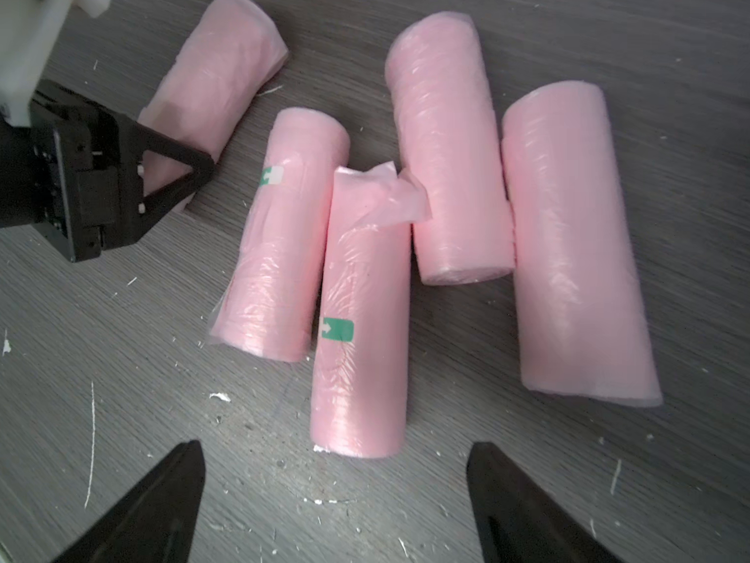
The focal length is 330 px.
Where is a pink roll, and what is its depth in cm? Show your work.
Position in the image: (581, 310)
Opposite edges: (535, 90), (594, 397)
Span in pixels = sqrt((594 - 535)**2 + (397 - 90)**2) = 313 px
True span ~ 13.5 cm
Distance = focal length * true span / span in pixels = 330 * 13.5 / 313 = 14.2 cm
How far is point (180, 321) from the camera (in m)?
0.241
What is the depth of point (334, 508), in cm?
19.4
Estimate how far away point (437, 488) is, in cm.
18.3
